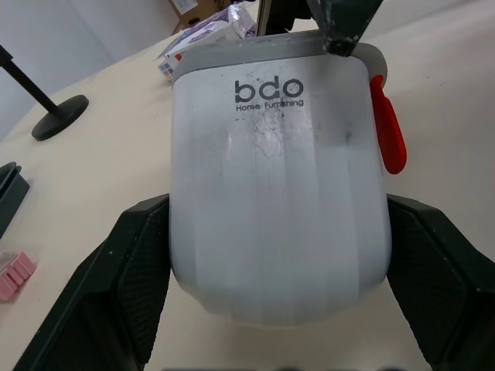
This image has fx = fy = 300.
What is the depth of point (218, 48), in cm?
8.9
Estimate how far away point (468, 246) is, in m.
0.063
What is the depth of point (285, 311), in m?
0.072
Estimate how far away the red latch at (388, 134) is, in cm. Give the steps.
Physical span ≈ 3.2 cm
Endpoints: (374, 78), (399, 172)
Apparent span = sqrt((399 - 374)^2 + (172 - 78)^2) = 97 px
Distance from the camera = focal length * physical span / apparent span = 300 * 3.2 / 97 = 9.9 cm
